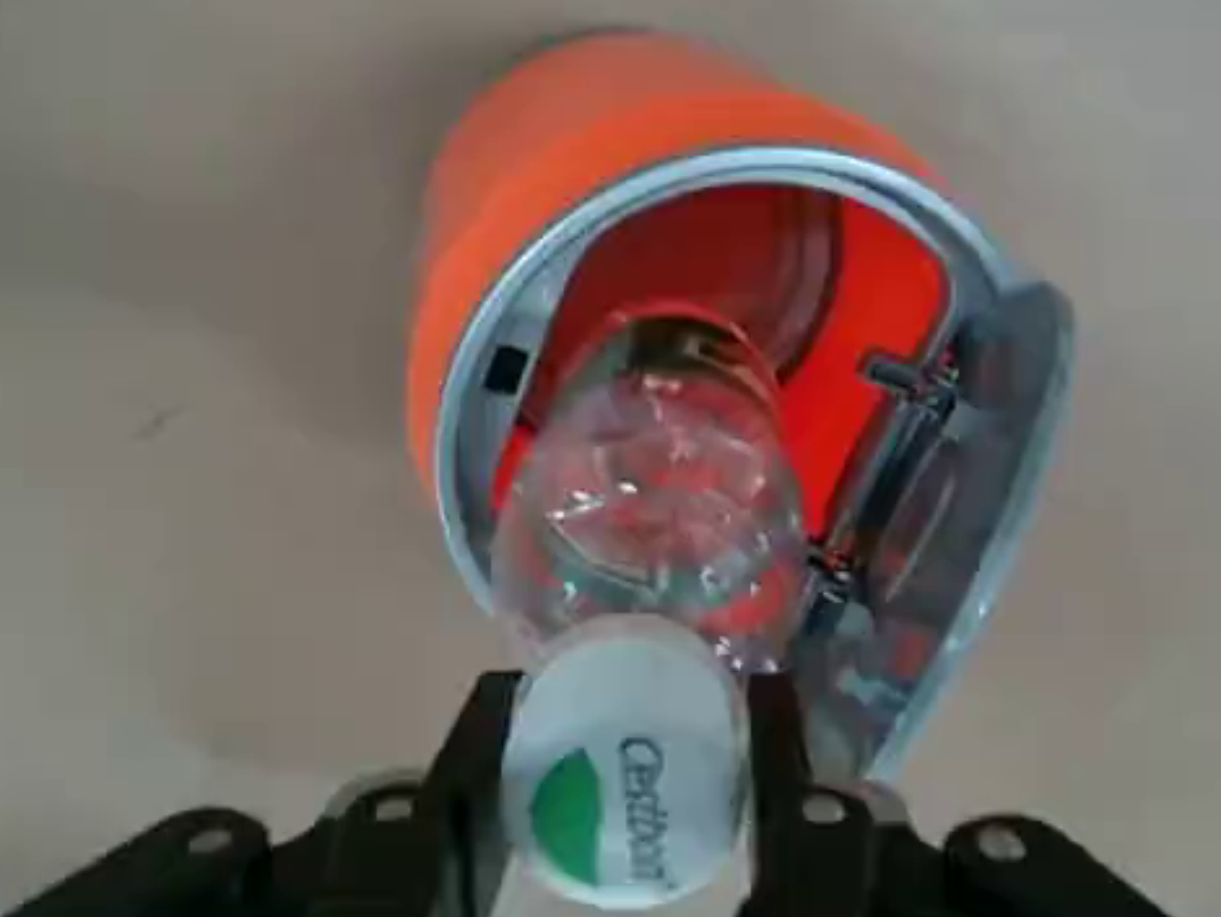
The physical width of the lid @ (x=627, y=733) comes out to 0.03 m.
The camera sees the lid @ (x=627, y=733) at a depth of 0.13 m.
